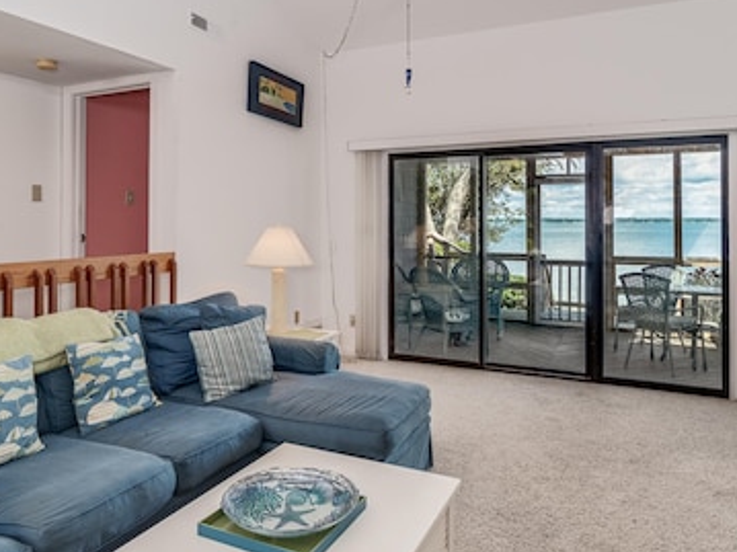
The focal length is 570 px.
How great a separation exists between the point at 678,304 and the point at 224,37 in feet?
12.4

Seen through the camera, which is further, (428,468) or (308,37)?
(308,37)

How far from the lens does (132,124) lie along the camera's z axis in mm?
3975

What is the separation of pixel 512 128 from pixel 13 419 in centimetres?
371

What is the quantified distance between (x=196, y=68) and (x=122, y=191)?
3.50 feet

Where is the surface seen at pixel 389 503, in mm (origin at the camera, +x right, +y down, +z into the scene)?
(57, 660, 1780)

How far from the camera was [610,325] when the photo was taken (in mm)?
4484

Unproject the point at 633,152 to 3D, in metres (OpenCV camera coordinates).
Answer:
(1.94, -0.92, 4.21)

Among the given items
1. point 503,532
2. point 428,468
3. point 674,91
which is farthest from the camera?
point 674,91

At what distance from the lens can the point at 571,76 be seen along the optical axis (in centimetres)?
420

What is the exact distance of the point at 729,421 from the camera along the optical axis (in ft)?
12.1

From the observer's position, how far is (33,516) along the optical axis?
169cm

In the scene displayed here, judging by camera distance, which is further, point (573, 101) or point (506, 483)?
point (573, 101)

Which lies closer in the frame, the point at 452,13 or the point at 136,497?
the point at 136,497

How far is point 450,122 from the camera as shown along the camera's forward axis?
15.1 feet

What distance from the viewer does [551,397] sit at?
4154 mm

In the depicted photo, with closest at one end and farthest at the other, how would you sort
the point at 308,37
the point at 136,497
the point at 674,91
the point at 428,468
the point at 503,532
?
the point at 136,497 → the point at 503,532 → the point at 428,468 → the point at 674,91 → the point at 308,37

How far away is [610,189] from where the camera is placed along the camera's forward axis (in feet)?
14.1

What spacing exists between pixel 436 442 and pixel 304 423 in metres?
1.07

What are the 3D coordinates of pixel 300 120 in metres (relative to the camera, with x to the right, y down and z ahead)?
(-0.59, -1.35, 4.78)

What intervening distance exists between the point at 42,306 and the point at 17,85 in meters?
1.72

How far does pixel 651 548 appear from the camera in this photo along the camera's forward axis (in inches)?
92.3

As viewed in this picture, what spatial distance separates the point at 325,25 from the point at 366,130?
95cm
